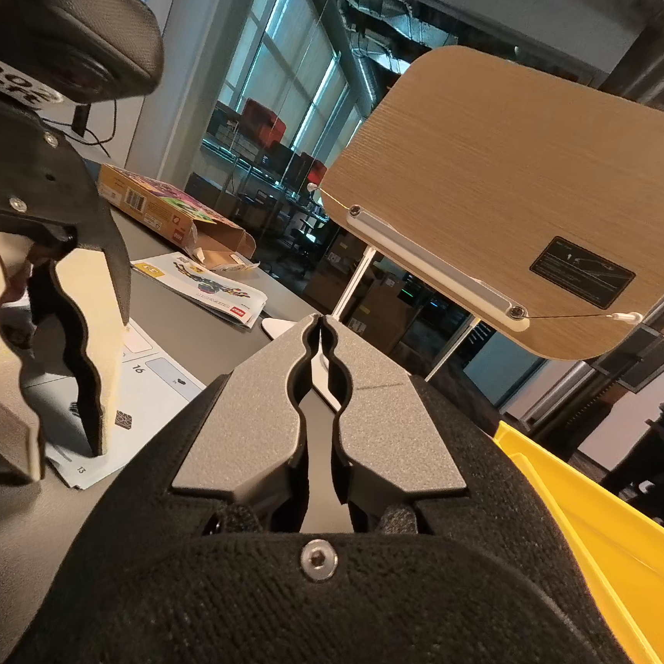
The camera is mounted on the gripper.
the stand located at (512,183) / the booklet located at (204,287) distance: 0.3 metres
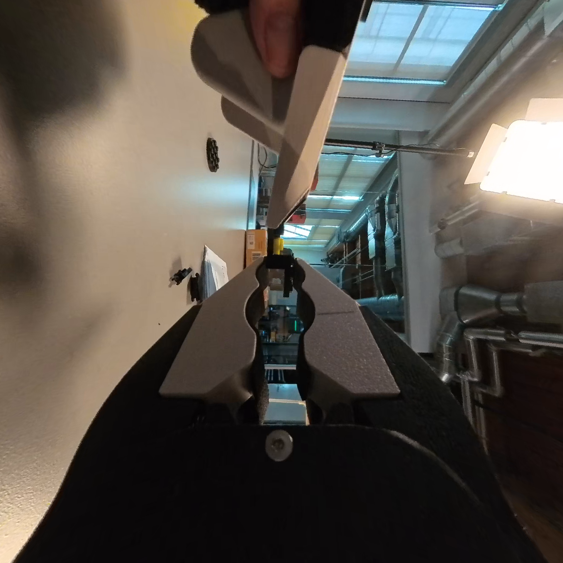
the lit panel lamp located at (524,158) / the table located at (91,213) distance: 1.1 metres
